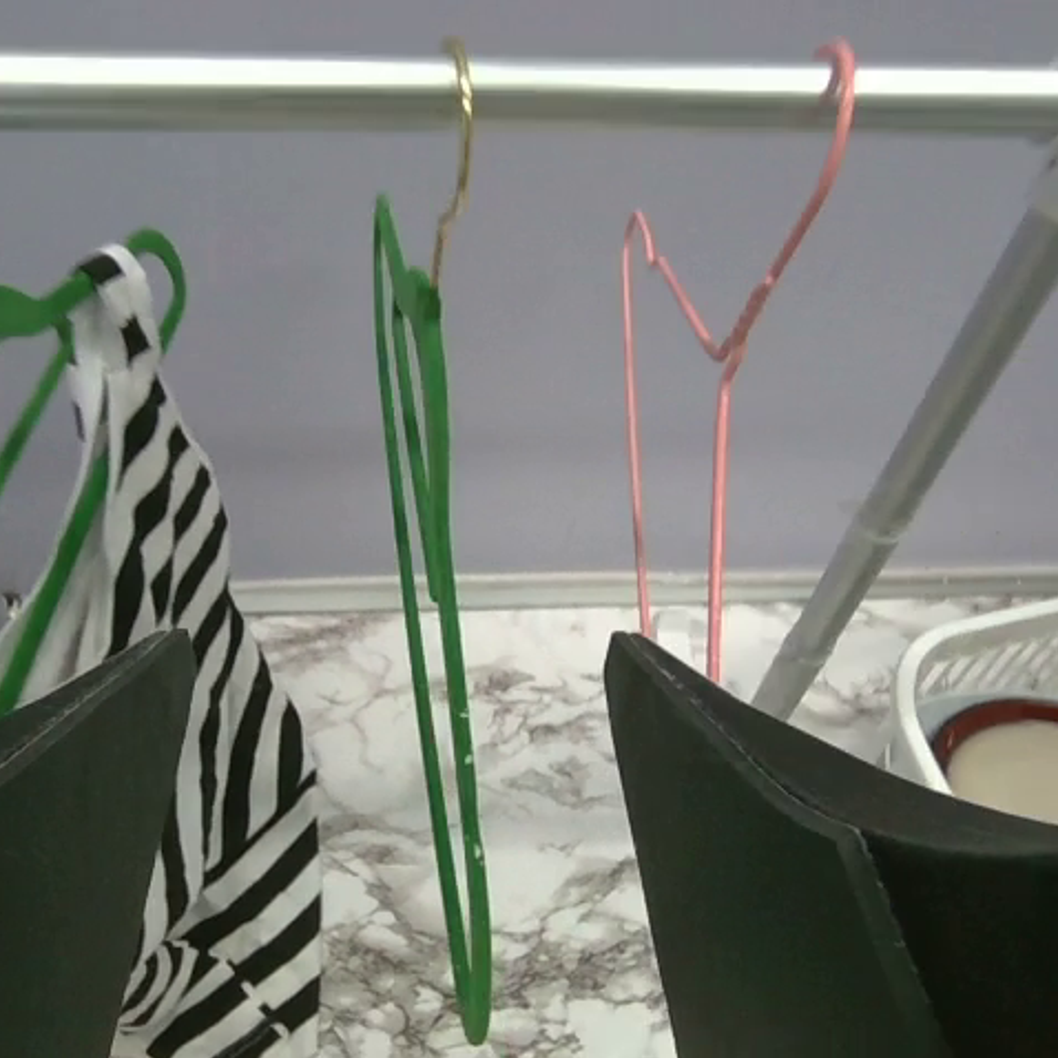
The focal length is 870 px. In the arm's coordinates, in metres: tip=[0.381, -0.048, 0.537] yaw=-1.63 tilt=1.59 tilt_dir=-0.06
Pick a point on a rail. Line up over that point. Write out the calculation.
Rail: pixel (164, 89)
Spot straight below the gripper: below the image
Gap right in the image ≈ -0.066 m
Gap up in the image ≈ 0.153 m
Image right, in the arm's axes = (cos(yaw), sin(yaw)) = (cos(-1.63), sin(-1.63)) = (-0.059, -0.998)
Image up, in the arm's axes = (-sin(yaw), cos(yaw)) = (0.998, -0.059)
Move = gap right · image right + gap up · image up = -0.066 · (-0.059, -0.998) + 0.153 · (0.998, -0.059) = (0.157, 0.057) m
New position = tip + move = (0.381, -0.048) + (0.157, 0.057) = (0.538, 0.009) m
Distance to move = √(0.157² + 0.057²) = 0.167 m
Lined up to begin with (within 0.02 m)? 0.167 ≥ 0.02, so no
